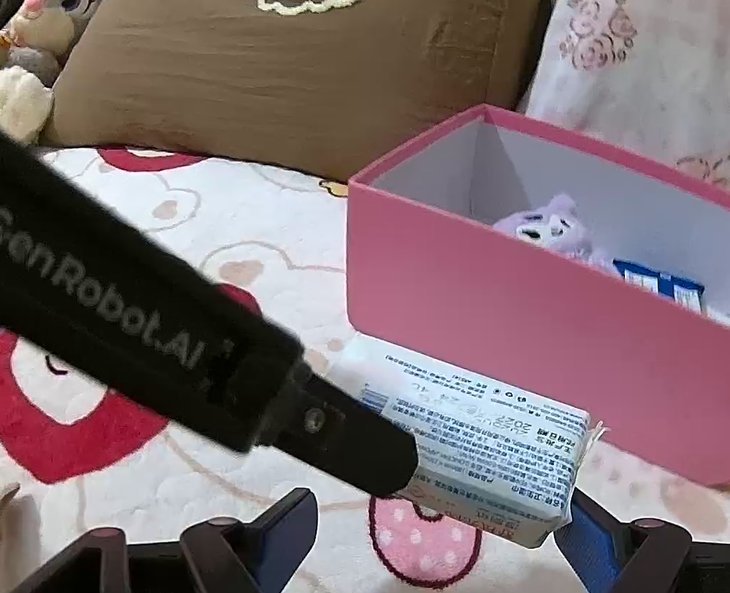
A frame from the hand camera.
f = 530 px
1. What's the z-distance of point (458, 100) from the camera?
[1] 68.5 centimeters [2] 45.5 centimeters
[2] 45.5 centimeters
2. From this vantage point, how far off is point (379, 161)?
[1] 19.6 centimeters [2] 63.5 centimeters [3] 35.3 centimeters
[3] 35.3 centimeters
3. What depth does the camera see point (336, 158) at?
[1] 223.2 centimeters [2] 109.6 centimeters [3] 53.8 centimeters
[3] 53.8 centimeters
4. Tell me the distance between the camera and point (710, 517).
[1] 25.2 centimeters [2] 7.5 centimeters [3] 13.7 centimeters
[1] 25.2 centimeters
5. Give an estimate of the distance between point (679, 56) and point (336, 158).
[1] 18.3 centimeters [2] 10.0 centimeters [3] 61.3 centimeters [4] 33.5 centimeters
[4] 33.5 centimeters
6. Is the separation between point (677, 196) and the camera under 30 centimeters?
[1] Yes [2] No
[2] No
7. Which of point (77, 156) and point (679, 56) is at the greater distance from the camera?
[1] point (77, 156) [2] point (679, 56)
[1] point (77, 156)
